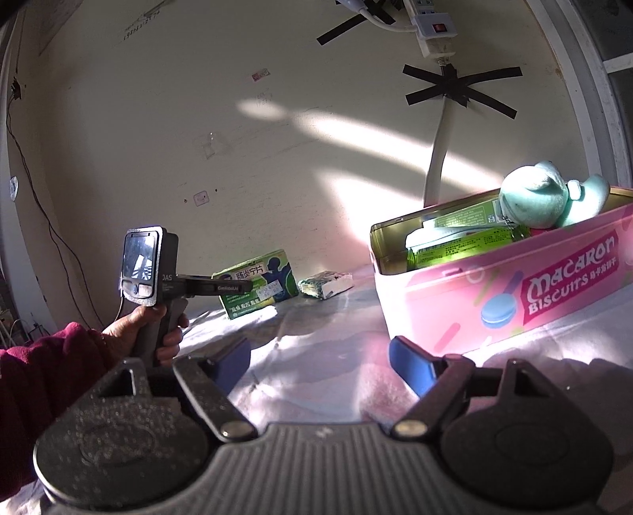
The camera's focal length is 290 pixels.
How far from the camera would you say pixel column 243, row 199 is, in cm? 50.8 centimeters
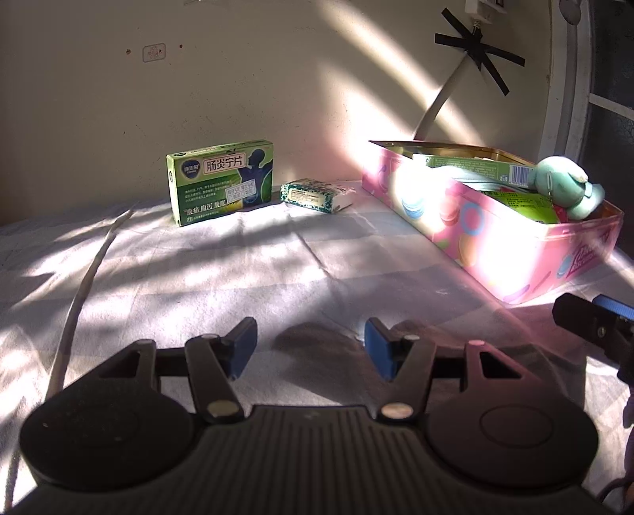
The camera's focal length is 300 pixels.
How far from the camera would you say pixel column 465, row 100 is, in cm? 40.6 centimeters
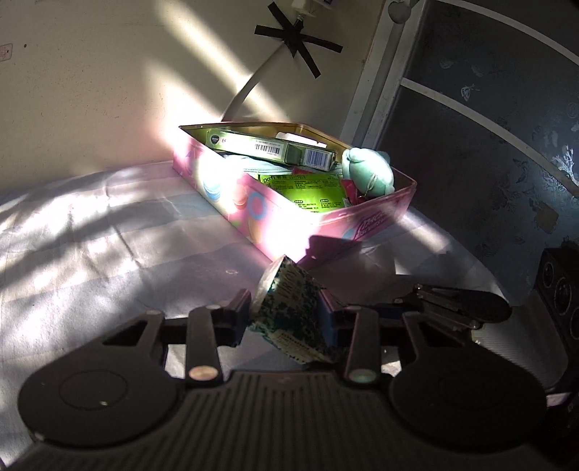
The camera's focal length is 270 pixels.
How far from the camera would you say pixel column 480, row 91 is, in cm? 41.7 centimeters
